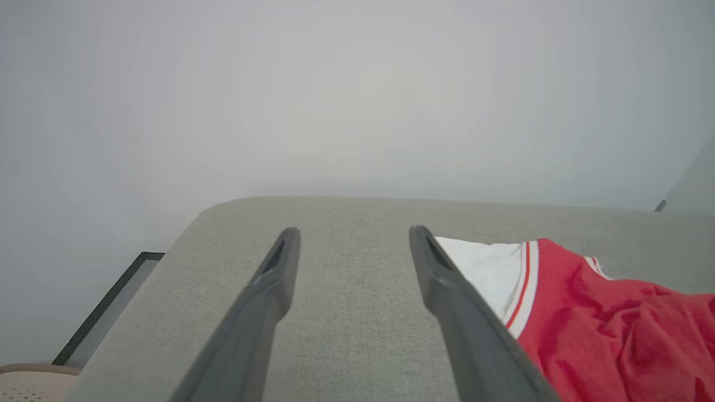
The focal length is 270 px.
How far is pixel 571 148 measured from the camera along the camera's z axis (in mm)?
551

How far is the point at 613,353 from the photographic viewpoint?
212 mm

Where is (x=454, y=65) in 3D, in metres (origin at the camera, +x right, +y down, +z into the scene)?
(0.172, -0.222, 0.463)

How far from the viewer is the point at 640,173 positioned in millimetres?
581

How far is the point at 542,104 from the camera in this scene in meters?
0.501

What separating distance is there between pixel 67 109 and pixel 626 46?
105.0cm

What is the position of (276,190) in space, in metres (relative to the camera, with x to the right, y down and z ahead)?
(-0.177, -0.007, 0.621)

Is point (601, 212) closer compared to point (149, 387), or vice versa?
point (149, 387)

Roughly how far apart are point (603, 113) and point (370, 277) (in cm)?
56.3

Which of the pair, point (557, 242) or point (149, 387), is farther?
point (557, 242)

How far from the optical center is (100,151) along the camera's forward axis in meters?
0.570

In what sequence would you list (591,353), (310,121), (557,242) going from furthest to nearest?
(310,121) > (557,242) > (591,353)

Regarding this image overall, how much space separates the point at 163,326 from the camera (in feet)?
0.937

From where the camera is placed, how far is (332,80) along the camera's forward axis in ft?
1.589

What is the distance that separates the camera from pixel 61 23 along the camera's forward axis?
430mm

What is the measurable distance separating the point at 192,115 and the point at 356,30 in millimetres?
347

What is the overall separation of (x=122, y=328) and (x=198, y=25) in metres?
0.447

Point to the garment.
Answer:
(603,319)
